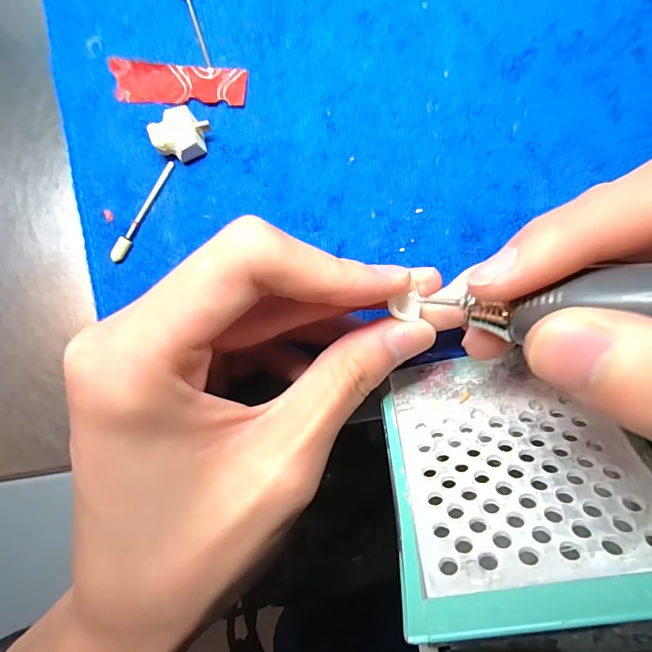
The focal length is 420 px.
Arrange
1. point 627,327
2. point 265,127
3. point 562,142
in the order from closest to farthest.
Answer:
point 627,327, point 562,142, point 265,127

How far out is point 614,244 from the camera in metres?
0.083

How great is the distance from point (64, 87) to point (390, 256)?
0.165 m

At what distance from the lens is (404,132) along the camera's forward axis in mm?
167

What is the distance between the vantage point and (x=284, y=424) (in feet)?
0.388

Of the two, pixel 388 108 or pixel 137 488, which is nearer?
pixel 137 488

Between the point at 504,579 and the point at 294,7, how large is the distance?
21.9 centimetres

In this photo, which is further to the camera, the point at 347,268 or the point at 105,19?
the point at 105,19

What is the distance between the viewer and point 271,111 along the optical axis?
0.585 feet

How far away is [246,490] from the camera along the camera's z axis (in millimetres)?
109

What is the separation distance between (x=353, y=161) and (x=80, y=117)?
0.406 feet

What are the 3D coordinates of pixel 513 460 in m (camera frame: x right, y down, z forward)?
(0.058, 0.042, 0.123)

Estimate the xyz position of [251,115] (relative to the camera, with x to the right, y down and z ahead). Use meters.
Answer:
(-0.030, -0.086, 0.181)

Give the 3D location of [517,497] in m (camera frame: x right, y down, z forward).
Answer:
(0.055, 0.049, 0.112)

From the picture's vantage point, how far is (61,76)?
0.199 m

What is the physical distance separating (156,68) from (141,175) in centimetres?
4.5

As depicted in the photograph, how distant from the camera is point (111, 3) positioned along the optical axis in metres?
0.201

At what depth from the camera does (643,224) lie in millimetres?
81

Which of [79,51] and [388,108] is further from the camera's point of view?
[79,51]

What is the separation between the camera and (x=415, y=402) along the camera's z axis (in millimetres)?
149

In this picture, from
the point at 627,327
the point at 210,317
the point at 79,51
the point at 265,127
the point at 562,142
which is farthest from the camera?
the point at 79,51

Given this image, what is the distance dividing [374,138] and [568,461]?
136 mm

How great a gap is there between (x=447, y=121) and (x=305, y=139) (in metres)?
0.057
